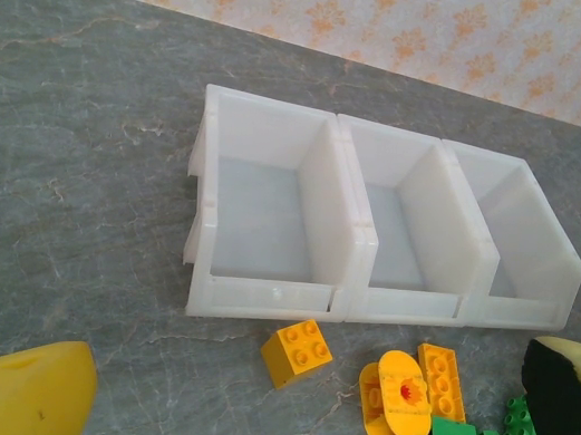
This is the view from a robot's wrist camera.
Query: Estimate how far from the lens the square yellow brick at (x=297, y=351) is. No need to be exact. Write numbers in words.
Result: three hundred one millimetres
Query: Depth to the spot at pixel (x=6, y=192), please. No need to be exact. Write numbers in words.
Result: three hundred twenty-nine millimetres
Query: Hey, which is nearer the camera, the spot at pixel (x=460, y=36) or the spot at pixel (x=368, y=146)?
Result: the spot at pixel (x=368, y=146)
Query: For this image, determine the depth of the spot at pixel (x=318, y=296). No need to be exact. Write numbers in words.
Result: three hundred twenty-seven millimetres
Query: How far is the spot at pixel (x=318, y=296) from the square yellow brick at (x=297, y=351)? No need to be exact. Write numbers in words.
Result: forty-five millimetres
